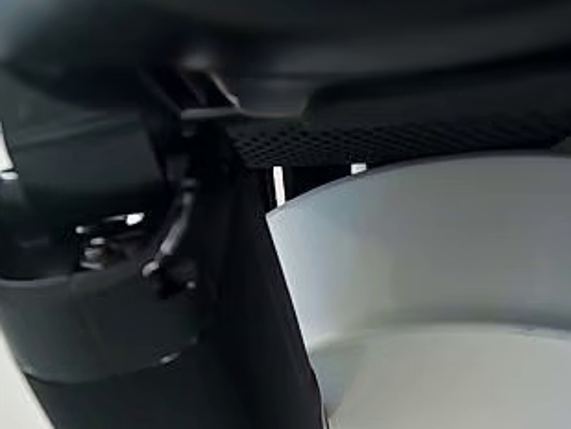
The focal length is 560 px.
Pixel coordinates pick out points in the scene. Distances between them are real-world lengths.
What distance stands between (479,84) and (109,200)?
0.037 meters

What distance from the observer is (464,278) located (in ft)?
0.330

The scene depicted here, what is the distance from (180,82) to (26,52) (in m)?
0.013

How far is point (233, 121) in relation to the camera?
6.5 centimetres

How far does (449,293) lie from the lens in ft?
0.330

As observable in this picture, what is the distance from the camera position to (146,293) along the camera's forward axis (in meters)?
0.050

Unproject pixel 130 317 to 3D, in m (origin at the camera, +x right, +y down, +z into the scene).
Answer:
(-0.014, 0.010, 0.051)

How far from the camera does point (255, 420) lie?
5.9cm

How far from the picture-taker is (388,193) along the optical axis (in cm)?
11.2

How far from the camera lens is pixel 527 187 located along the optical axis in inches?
4.03

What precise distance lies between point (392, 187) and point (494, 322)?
0.033m

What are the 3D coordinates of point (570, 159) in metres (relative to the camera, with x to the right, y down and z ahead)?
(0.051, -0.010, 0.102)

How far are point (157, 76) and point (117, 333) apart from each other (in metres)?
0.024

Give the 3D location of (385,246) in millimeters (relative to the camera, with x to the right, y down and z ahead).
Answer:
(20, 6, 110)

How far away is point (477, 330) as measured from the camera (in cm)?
9.7

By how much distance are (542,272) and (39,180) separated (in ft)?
0.269

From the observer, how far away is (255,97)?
0.057 meters
